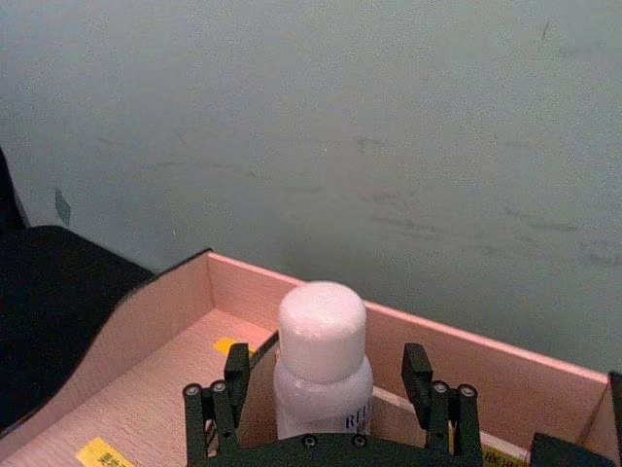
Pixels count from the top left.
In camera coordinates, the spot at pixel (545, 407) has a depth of 200 mm.
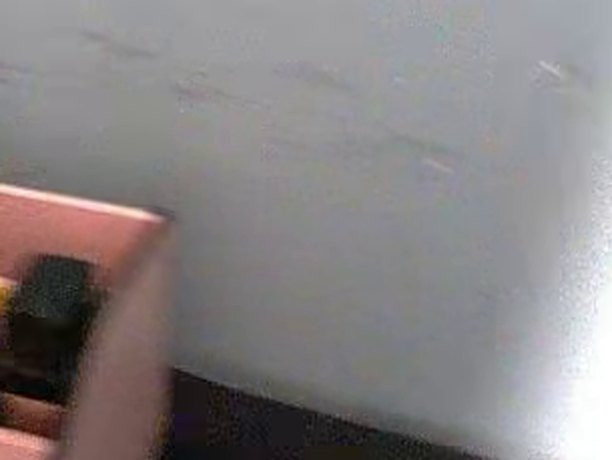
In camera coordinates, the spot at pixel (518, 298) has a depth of 401 mm.
